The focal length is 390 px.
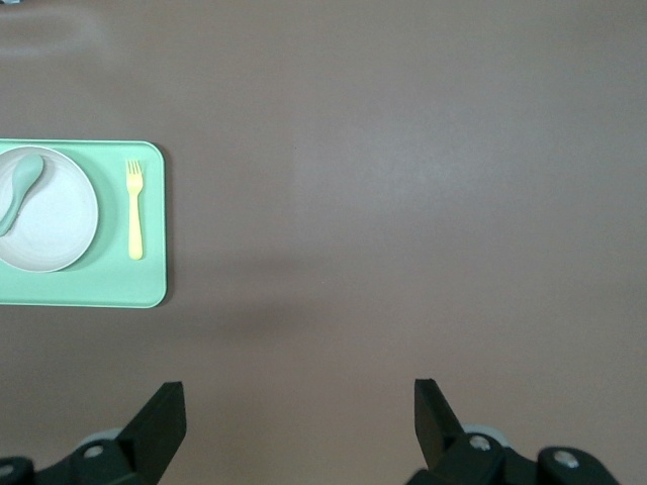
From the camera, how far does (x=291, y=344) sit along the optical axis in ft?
2.099

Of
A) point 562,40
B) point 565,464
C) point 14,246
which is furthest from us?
point 14,246

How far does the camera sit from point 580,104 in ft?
1.940

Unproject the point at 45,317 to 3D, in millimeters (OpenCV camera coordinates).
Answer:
(-467, 123, 646)

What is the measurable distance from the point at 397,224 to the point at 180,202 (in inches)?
13.66

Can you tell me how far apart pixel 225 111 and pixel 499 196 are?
447 millimetres

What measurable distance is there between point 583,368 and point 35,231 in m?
0.914

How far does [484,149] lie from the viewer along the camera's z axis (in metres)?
0.602

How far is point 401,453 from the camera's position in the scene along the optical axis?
65.2 centimetres

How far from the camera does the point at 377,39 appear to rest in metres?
0.591

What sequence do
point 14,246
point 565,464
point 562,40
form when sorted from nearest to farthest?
1. point 565,464
2. point 562,40
3. point 14,246

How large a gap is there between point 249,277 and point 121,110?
33.0 centimetres

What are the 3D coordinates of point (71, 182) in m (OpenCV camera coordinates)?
(-0.404, -0.098, 0.615)

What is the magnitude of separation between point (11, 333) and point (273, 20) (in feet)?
2.190

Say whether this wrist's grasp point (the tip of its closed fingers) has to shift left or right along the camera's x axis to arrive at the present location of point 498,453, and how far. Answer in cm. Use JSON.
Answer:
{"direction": "right", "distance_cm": 5.5}

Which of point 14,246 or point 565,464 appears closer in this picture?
point 565,464

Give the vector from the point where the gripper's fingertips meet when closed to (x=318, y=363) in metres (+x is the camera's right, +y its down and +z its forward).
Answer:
(-0.001, 0.136, 0.478)

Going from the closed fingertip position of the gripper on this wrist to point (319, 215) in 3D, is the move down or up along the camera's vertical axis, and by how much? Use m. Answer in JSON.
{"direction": "up", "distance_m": 0.105}

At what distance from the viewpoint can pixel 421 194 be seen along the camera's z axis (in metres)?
0.611

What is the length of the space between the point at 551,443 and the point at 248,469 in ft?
1.675

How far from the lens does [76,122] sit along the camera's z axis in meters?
0.615

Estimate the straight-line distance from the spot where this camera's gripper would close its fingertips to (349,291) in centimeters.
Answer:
46.8

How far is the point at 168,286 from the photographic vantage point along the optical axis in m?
0.636

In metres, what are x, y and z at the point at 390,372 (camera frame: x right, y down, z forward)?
(0.106, 0.210, 0.640)

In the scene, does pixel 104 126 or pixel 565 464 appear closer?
pixel 565 464

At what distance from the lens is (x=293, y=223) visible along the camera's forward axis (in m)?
0.621
